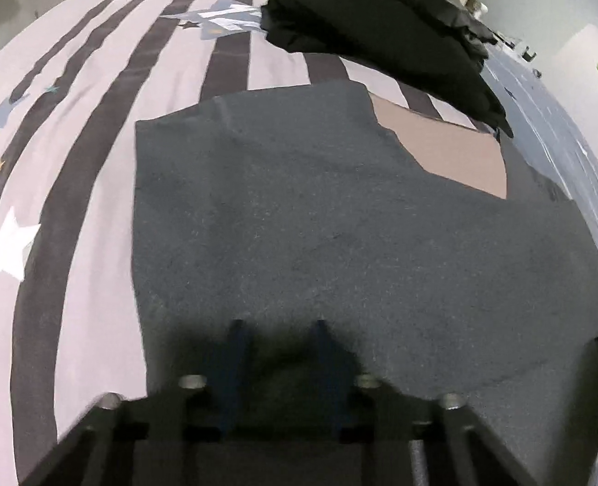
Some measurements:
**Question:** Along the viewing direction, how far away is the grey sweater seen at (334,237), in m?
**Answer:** Approximately 0.156 meters.

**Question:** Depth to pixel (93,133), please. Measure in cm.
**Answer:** Maybe 17.0 centimeters.

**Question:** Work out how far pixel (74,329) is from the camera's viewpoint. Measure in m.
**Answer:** Depth: 0.111 meters.

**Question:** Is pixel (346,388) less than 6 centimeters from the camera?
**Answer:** no

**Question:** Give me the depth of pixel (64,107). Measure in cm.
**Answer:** Roughly 17.8 centimeters.

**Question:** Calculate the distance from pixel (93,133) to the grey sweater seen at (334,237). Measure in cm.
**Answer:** The distance is about 20.1 centimeters.

